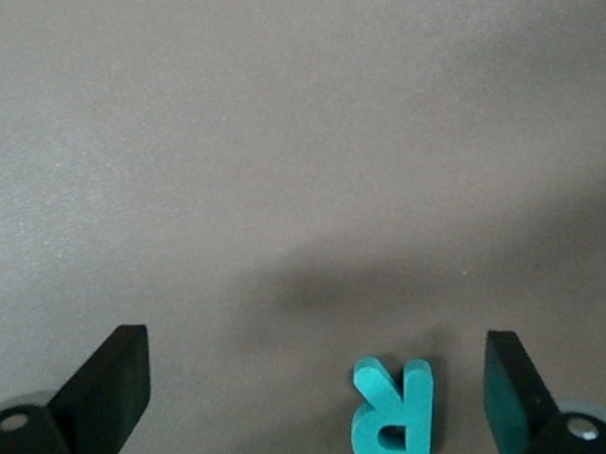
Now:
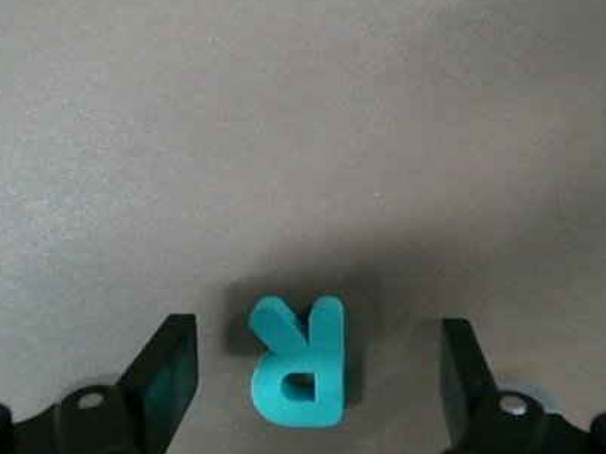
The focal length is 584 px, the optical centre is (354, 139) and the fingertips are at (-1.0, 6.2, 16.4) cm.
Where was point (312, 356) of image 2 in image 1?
[405, 411]
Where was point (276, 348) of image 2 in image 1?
[376, 404]
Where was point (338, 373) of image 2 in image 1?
[426, 425]
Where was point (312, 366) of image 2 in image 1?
[405, 419]
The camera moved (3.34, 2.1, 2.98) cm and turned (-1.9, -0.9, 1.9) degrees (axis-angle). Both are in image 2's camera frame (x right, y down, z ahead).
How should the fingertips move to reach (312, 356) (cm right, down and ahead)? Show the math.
Match in image 1: (405, 411)
Lens distortion: small
Corrected for the turn = (405, 411) rotated by (1.9, 0.9, -1.9) degrees = (422, 386)
Parallax in x = 422 - 312 = 110 px
Pixels from centre = 422 - 354 = 68 px
Depth = (focal length * move right - pixels from centre * move ahead) / parallax = (584 * 3.34 - 68 * 2.98) / 110 = (1950.56 - 202.64) / 110 = 1747.92 / 110 = 15.9 cm
Right of the camera = (x - centre x) * depth / focal length = (312 - 354) * 15.9 / 584 = -1.1 cm
Down from the camera = (y - centre y) * depth / focal length = (356 - 139) * 15.9 / 584 = 5.9 cm
Offset = (right, down, depth) - fingertips = (-1.1, 5.9, 15.9) - (-1.0, 6.2, 16.4) = (-0.1, -0.3, -0.5) cm
Between the fingers? yes
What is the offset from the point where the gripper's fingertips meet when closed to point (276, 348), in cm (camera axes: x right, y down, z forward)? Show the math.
Match in image 1: (376, 404)
Lens distortion: small
Corrected for the turn = (376, 404) rotated by (1.9, 0.9, -1.9) degrees = (393, 380)
Parallax in x = 393 - 276 = 117 px
Pixels from centre = 393 - 354 = 39 px
Depth = (focal length * move right - pixels from centre * move ahead) / parallax = (584 * 3.34 - 39 * 2.98) / 117 = (1950.56 - 116.22) / 117 = 1834.34 / 117 = 15.7 cm
Right of the camera = (x - centre x) * depth / focal length = (276 - 354) * 15.7 / 584 = -2.1 cm
Down from the camera = (y - centre y) * depth / focal length = (348 - 139) * 15.7 / 584 = 5.6 cm
Offset = (right, down, depth) - fingertips = (-2.1, 5.6, 15.7) - (-1.0, 6.2, 16.4) = (-1.1, -0.6, -0.7) cm
Between the fingers? yes
